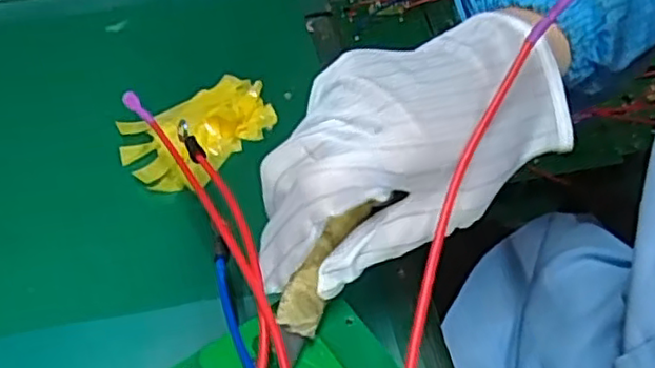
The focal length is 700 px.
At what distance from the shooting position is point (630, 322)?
0.291 m

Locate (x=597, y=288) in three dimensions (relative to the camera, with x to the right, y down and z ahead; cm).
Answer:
(16.6, 6.4, 43.1)

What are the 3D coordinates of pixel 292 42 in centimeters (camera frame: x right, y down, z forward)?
(-2.5, -9.9, 48.8)

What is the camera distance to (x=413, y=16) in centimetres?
96.1

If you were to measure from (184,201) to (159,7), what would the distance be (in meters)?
0.168

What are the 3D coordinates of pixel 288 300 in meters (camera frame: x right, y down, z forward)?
(-0.016, 0.047, 0.283)

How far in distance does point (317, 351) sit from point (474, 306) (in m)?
0.214

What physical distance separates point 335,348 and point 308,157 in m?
0.082

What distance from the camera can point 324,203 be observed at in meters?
0.260

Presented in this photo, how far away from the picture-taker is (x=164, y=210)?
409 mm

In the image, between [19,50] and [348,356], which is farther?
[19,50]

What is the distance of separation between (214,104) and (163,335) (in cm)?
15.1

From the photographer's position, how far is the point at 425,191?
0.940 ft

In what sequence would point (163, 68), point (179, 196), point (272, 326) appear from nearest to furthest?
point (272, 326) → point (179, 196) → point (163, 68)

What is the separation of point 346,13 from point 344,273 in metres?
0.743

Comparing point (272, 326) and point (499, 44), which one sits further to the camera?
point (499, 44)

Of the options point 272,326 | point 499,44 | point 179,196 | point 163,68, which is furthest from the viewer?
point 163,68

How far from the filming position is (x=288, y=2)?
507mm

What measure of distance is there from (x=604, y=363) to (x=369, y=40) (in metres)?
0.639

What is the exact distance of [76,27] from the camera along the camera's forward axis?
0.491 meters

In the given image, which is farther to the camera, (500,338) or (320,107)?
(500,338)

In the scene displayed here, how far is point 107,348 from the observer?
35.0cm

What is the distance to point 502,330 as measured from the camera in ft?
1.542
